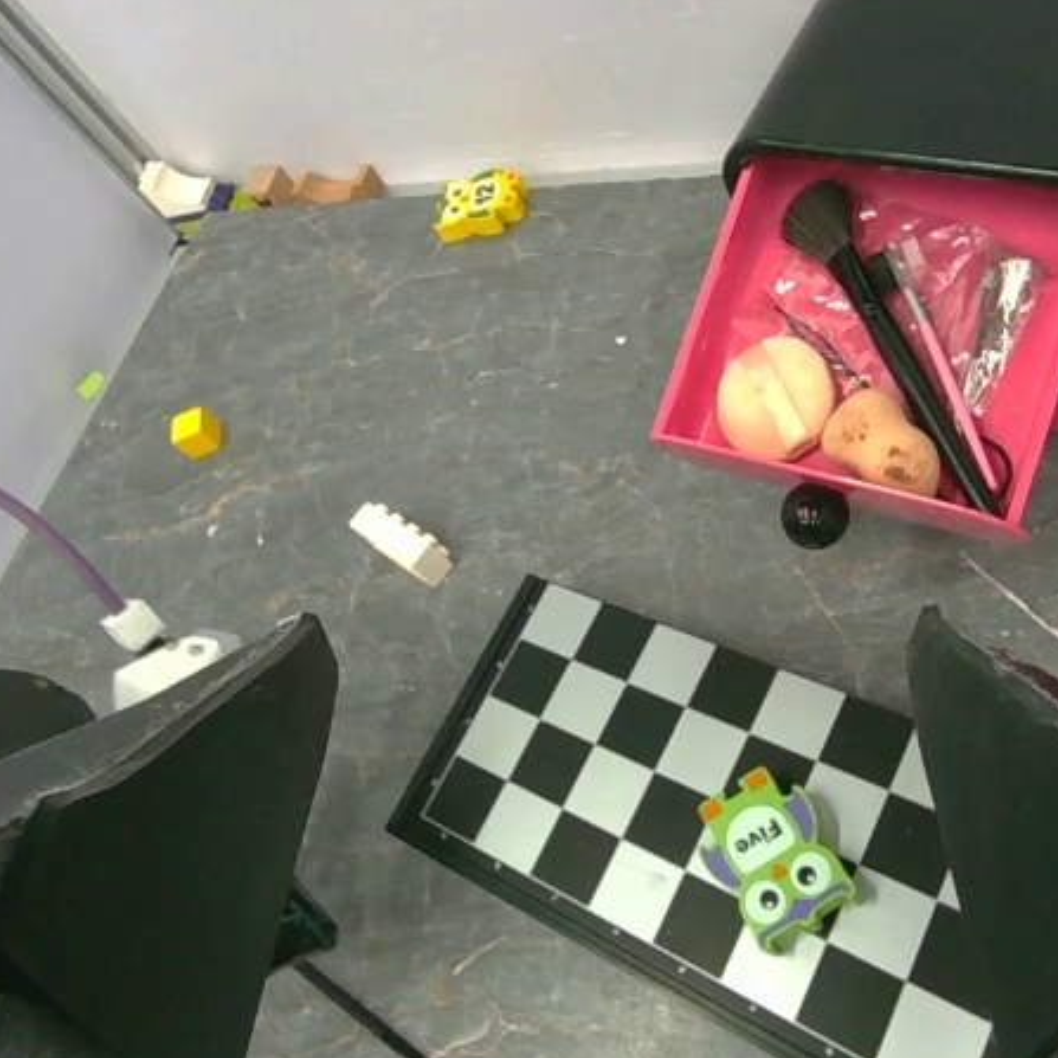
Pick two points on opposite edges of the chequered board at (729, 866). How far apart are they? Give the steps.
Real size ≈ 15.3 cm
Endpoints: (666, 982), (829, 688)
Size in pixels = √((829 − 666)² + (982 − 688)²) = 336 px
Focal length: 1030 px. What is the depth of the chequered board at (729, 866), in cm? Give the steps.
Depth = focal length × real size / size in pixels = 1030 × 15.3 / 336 = 46.9 cm
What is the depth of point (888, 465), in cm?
43.3
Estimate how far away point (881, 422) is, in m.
0.438
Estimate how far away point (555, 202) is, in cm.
78.6
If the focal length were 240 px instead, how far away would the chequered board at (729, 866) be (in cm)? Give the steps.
Depth = focal length × real size / size in pixels = 240 × 15.3 / 336 = 10.9 cm
